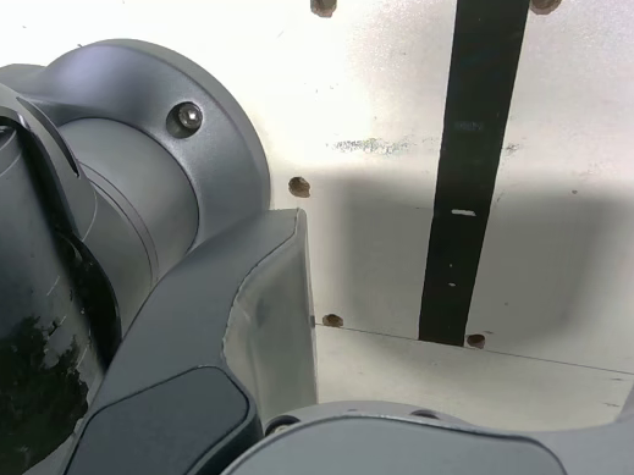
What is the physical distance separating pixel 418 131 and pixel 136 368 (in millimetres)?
127

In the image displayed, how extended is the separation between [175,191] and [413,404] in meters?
0.160

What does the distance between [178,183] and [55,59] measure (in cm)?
6.5

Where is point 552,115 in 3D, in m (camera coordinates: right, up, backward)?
(0.075, 0.039, -0.155)

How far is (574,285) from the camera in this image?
0.185 meters

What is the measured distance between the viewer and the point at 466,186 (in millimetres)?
174

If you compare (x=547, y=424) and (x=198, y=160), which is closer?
(x=198, y=160)

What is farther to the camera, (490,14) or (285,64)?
(285,64)

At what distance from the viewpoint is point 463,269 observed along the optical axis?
19.3cm

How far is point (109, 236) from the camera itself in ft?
0.445

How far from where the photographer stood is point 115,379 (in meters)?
0.073

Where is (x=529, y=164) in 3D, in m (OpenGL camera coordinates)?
(0.072, 0.025, -0.165)

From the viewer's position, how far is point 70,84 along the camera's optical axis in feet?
0.555

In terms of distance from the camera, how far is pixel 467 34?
14.8cm

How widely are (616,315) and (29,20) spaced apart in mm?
252

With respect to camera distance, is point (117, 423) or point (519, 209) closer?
point (117, 423)

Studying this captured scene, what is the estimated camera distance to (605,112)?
0.151m
